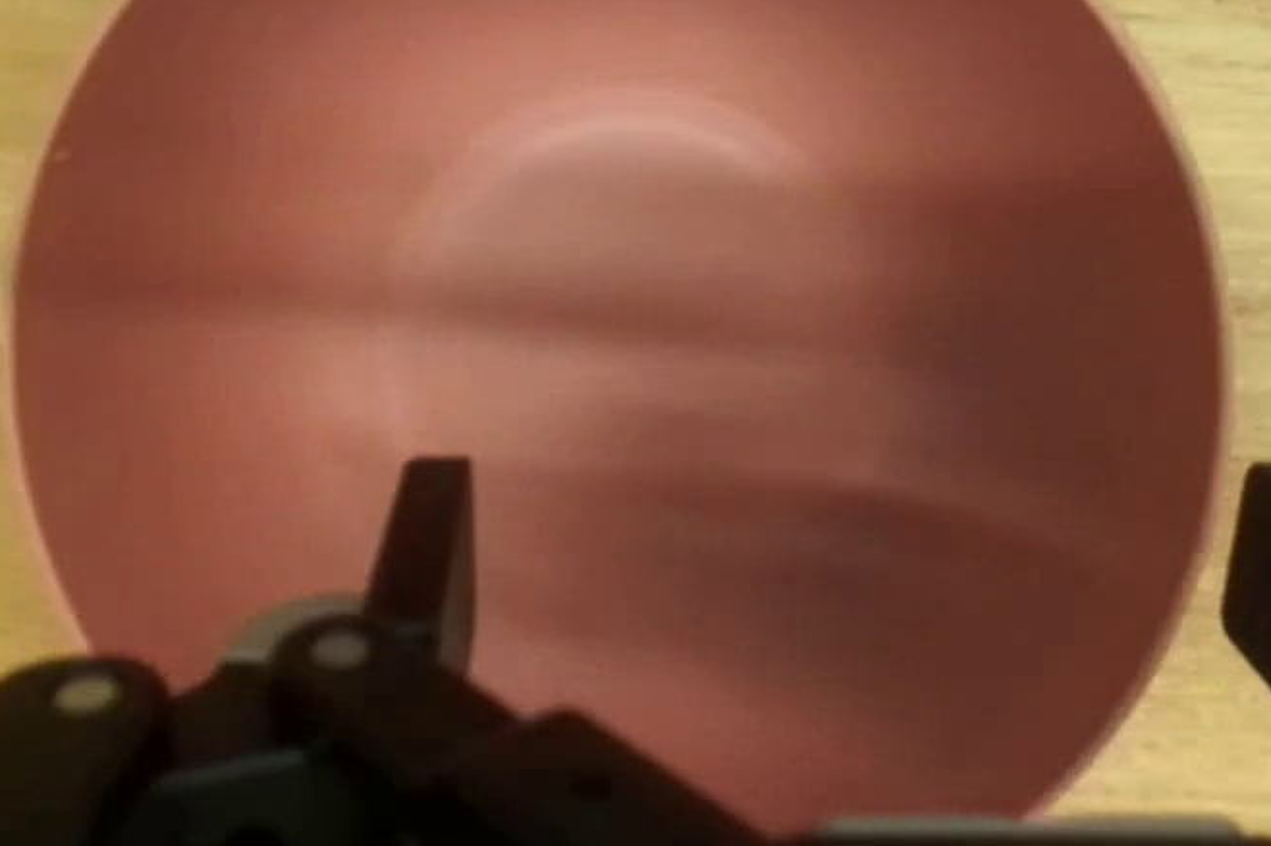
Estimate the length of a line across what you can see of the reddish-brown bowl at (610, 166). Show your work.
Physical size ≈ 16.6 cm
Edge pixels: (56, 133), (1221, 416)
Apparent size = √((1221 − 56)² + (416 − 133)²) = 1199 px
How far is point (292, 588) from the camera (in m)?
0.249
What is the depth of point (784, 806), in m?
0.234
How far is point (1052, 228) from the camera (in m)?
0.223
